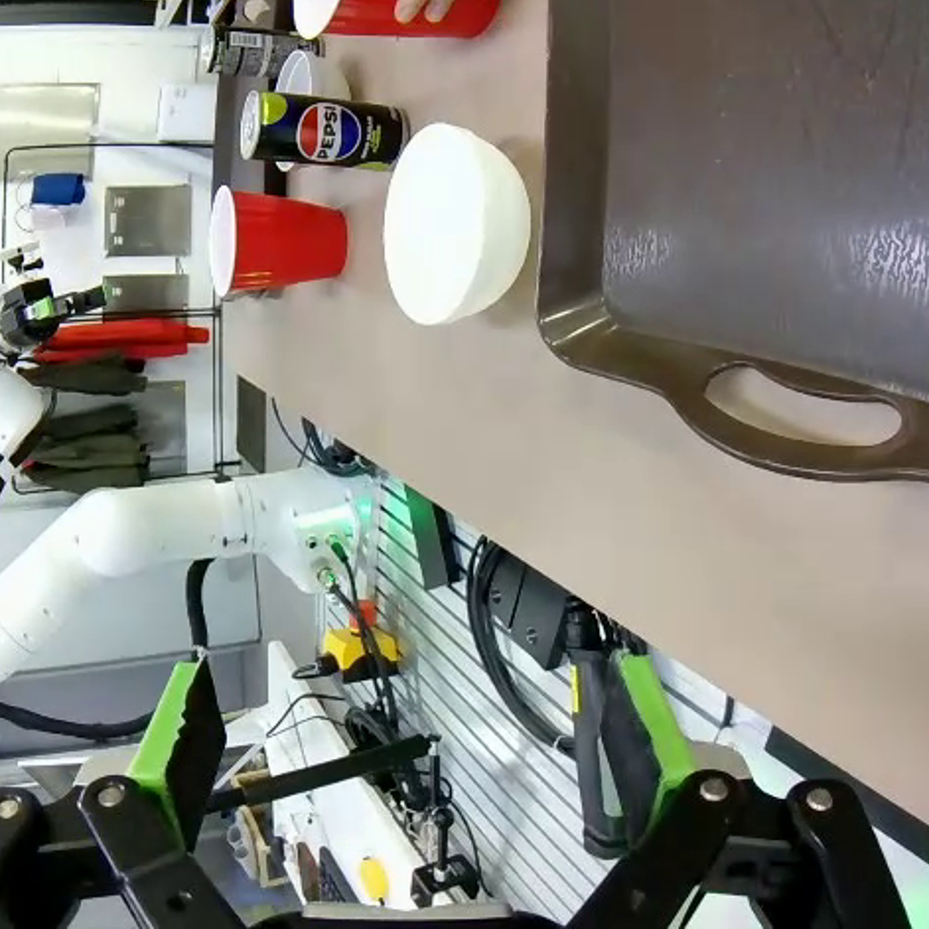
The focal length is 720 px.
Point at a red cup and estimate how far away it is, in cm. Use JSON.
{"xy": [267, 239], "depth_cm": 56.1}
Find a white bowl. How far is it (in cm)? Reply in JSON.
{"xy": [456, 214], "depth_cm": 35.2}
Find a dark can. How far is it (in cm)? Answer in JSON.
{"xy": [294, 129], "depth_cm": 45.2}
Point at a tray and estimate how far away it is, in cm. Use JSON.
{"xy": [784, 164], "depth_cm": 22.5}
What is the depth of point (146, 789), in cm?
9.8
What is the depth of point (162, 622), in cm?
449.5
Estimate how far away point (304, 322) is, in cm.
72.5
